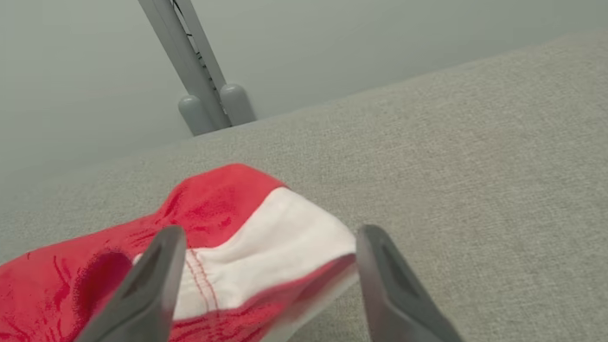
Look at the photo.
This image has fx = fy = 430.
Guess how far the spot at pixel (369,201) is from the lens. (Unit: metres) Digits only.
0.244
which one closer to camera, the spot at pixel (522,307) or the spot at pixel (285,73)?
spot at pixel (522,307)
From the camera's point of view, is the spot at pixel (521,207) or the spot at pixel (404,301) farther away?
spot at pixel (521,207)
